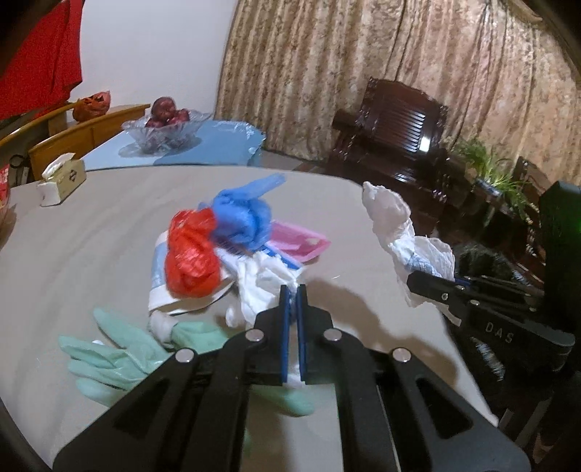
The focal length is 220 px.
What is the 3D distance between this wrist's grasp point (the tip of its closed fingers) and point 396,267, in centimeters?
9.7

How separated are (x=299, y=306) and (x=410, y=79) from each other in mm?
2094

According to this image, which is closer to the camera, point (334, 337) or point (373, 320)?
point (334, 337)

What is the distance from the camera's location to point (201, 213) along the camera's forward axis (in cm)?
19.3

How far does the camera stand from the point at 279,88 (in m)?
1.837

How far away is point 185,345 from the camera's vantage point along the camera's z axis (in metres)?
0.137

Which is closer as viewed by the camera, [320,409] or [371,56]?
[320,409]

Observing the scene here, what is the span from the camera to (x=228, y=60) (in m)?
1.790

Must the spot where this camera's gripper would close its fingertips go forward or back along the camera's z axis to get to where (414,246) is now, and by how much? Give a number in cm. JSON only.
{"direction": "forward", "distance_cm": 3.4}

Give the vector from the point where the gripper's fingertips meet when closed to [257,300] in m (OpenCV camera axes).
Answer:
(-0.023, 0.006, 0.013)

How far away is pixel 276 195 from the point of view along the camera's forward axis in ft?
1.307

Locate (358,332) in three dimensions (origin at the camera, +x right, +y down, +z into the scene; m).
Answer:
(0.068, 0.097, 0.210)

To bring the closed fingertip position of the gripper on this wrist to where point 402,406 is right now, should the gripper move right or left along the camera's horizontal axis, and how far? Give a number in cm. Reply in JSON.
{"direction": "right", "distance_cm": 3.4}

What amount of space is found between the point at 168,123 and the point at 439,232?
1.807 m

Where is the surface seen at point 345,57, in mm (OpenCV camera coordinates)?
(476, -1643, 1489)

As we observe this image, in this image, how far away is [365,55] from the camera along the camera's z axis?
1383mm

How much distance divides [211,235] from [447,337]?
0.303m

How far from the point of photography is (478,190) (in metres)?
1.101

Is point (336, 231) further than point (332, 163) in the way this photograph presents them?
No

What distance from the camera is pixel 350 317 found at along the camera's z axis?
224 mm

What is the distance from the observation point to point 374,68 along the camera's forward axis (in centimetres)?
141.2

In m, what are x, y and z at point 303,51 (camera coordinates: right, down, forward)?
(0.106, -1.774, 1.560)

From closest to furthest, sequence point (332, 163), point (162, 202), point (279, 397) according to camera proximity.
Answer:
point (279, 397), point (162, 202), point (332, 163)

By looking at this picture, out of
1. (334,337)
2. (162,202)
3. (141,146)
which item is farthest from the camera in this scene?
(141,146)

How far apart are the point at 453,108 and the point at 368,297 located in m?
2.087

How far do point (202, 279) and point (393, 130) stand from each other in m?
1.839

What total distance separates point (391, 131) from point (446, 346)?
1.752 meters
